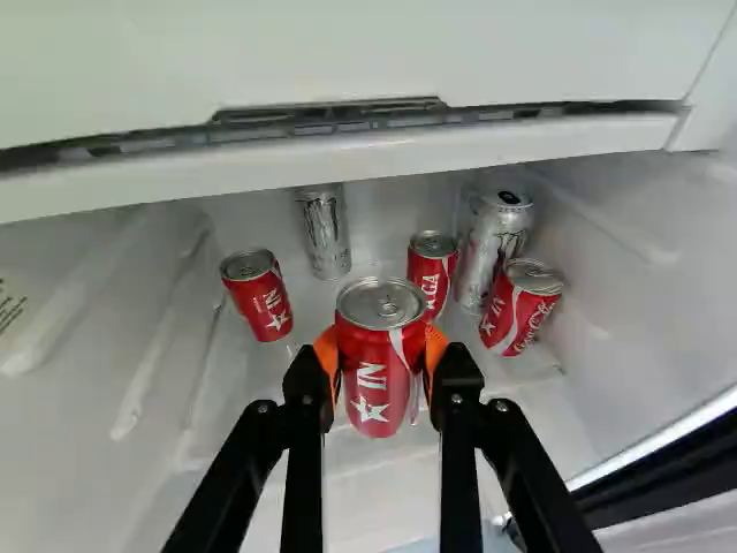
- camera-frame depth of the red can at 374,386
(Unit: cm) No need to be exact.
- ~15 cm
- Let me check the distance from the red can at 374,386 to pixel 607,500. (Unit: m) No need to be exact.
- ~0.31 m
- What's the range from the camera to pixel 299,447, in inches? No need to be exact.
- ~4 in
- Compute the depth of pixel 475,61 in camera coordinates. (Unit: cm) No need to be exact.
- ~10 cm
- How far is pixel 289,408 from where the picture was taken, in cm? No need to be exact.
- ~13 cm
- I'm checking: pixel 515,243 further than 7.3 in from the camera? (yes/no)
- Yes
